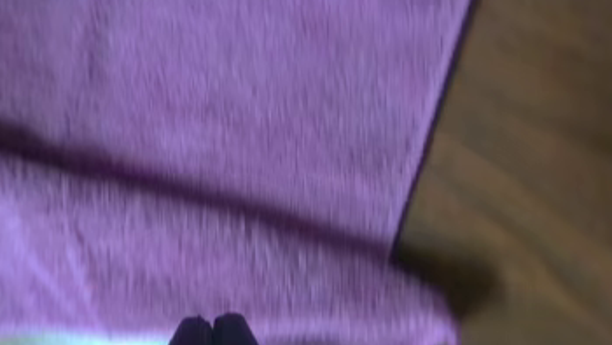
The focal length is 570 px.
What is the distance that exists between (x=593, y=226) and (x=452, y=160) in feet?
0.16

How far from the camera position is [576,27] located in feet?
0.68

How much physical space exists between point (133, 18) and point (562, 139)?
0.552ft

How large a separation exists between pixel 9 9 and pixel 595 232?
0.828 ft

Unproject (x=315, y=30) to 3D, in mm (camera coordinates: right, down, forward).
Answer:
(3, -54, 218)

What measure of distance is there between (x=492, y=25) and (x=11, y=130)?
20.4 cm

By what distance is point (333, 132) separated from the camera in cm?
21.6

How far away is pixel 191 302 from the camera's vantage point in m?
0.23

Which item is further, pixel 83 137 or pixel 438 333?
pixel 83 137

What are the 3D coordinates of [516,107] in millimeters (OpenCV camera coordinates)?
(71, -23, 210)

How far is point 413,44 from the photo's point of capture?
211 mm

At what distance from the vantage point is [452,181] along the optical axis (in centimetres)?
21.4

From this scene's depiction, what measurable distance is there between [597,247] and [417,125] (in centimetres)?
7.0

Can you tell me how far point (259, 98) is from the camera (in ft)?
0.73

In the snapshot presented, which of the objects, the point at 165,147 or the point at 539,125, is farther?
the point at 165,147

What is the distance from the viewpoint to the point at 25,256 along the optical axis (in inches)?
9.53

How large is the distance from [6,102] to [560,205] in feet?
0.75

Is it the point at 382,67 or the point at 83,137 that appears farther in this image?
the point at 83,137

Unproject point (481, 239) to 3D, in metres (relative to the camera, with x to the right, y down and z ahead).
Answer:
(0.060, 0.023, 0.214)

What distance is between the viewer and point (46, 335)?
24.7cm

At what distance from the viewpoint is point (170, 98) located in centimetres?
22.8
